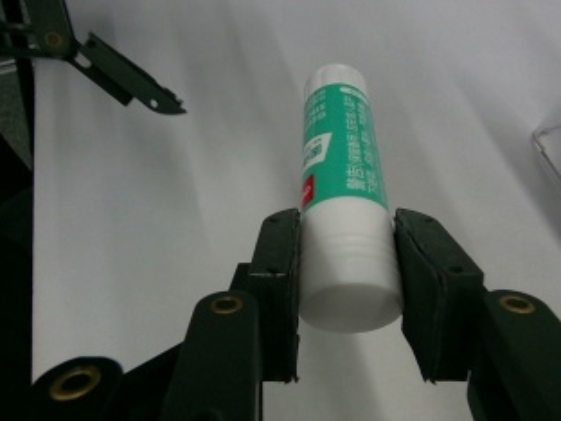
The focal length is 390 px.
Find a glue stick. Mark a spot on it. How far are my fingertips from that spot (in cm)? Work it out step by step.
Where the fingertips would meet: at (343, 238), depth ≈ 11.2 cm
Glue stick: at (351, 295), depth ≈ 7.7 cm
Ahead = object depth - fingertip depth = 7.7 - 11.2 = -3.5 cm
Right of the fingertips ≈ -0.1 cm
Down from the fingertips ≈ 0.9 cm
Distance = sqrt(ahead^2 + right^2 + down^2) = sqrt((-3.5)^2 + (-0.1)^2 + 0.9^2) = 3.6 cm
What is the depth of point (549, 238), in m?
0.181
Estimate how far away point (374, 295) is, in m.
0.078
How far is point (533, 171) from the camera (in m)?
0.196
